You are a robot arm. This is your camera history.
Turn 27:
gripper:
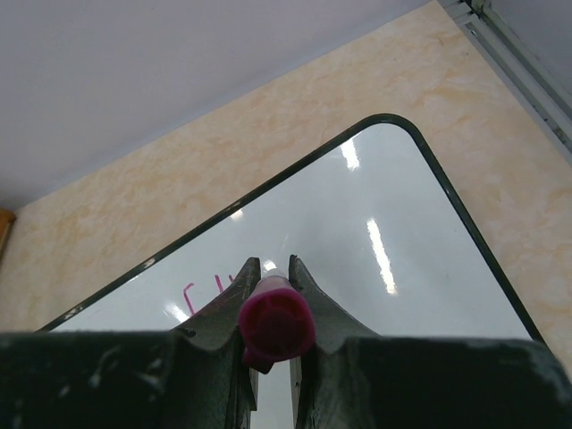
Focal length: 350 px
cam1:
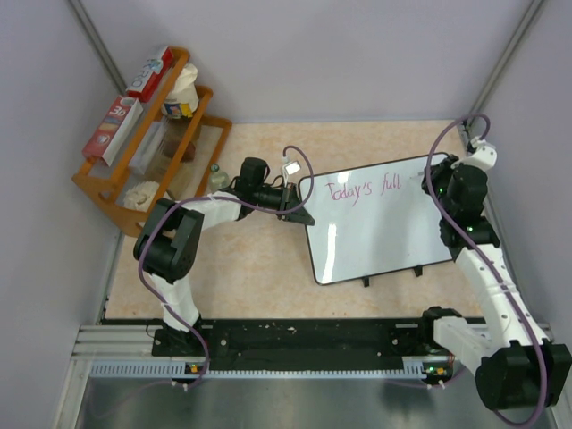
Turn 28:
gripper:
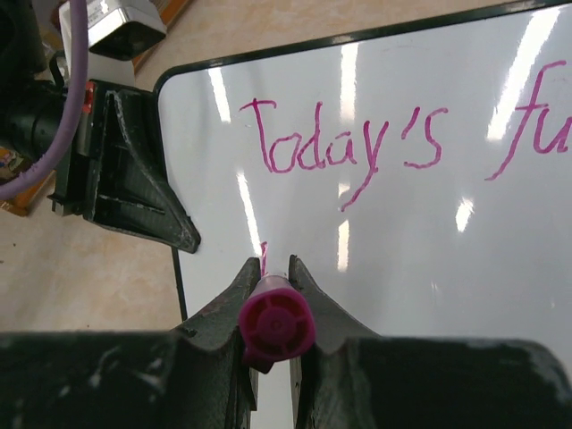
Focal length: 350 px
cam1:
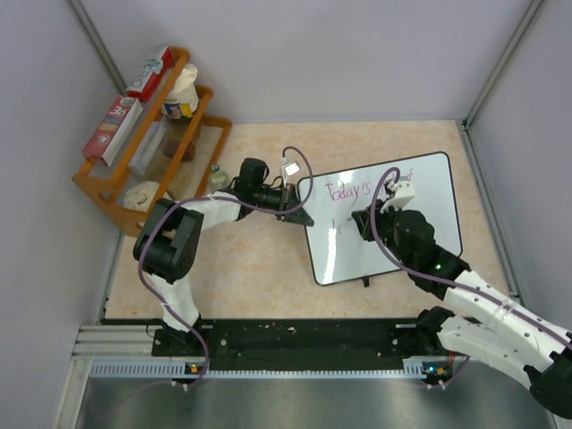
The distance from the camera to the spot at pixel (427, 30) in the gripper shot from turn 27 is 481 mm.
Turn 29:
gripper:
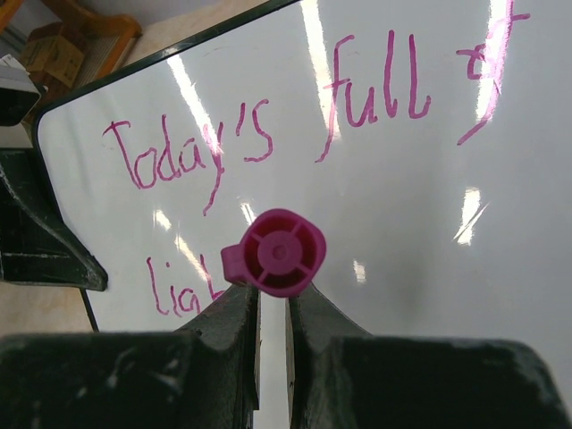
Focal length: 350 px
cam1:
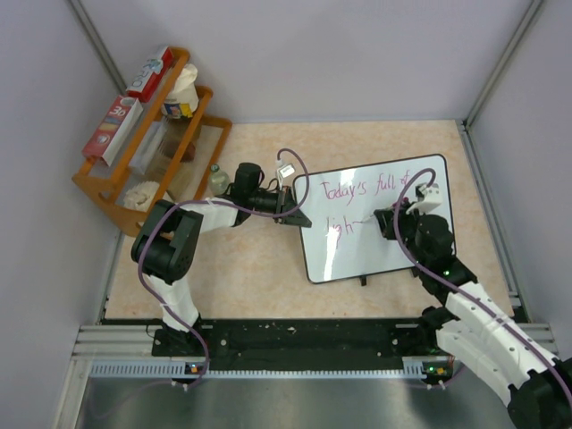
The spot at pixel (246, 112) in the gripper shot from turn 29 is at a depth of 199 mm.
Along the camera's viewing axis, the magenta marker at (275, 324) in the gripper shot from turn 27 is 72 mm out.
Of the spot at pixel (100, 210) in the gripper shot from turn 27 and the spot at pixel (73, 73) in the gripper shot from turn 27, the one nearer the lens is the spot at pixel (73, 73) in the gripper shot from turn 27.
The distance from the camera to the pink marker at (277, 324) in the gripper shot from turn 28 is 71 mm.
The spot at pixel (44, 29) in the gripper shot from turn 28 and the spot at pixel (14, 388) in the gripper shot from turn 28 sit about 686 mm from each other.
